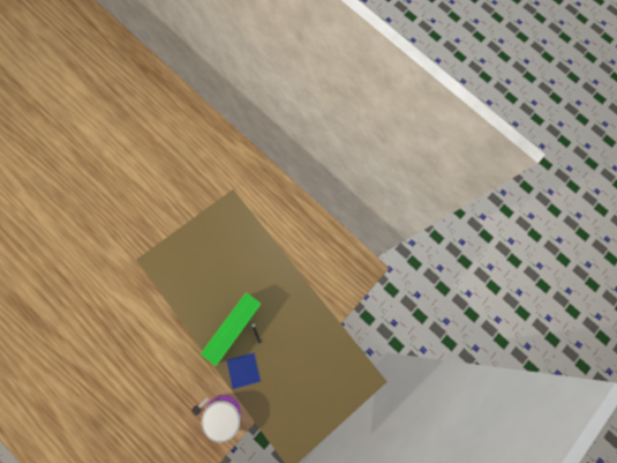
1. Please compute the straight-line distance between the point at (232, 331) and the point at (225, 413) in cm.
15.3 centimeters
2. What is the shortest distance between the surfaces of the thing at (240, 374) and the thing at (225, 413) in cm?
1.4 centimeters
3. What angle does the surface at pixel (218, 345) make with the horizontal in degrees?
0 degrees
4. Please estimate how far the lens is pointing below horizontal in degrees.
76 degrees
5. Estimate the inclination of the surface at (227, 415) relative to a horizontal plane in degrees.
0 degrees
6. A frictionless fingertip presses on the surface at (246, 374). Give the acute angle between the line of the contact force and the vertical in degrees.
0 degrees
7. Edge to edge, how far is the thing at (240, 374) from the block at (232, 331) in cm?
1.0 centimeters
